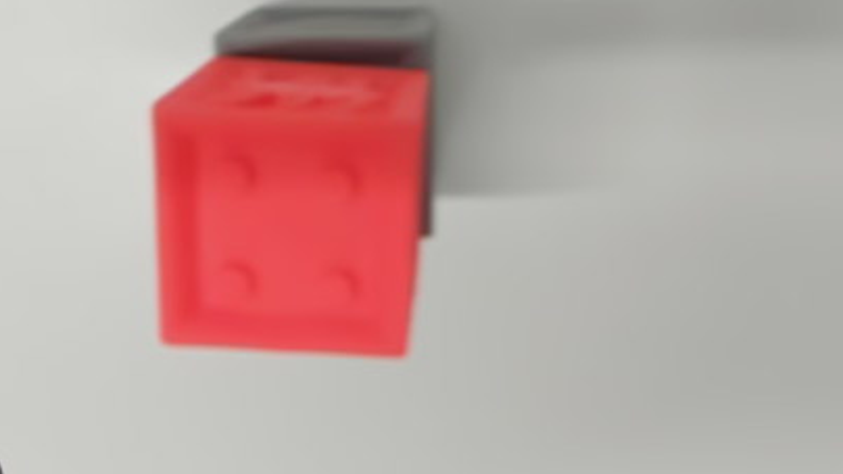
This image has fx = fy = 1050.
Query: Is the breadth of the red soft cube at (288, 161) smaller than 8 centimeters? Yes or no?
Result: yes
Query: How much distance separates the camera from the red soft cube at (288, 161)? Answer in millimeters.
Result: about 220 millimeters
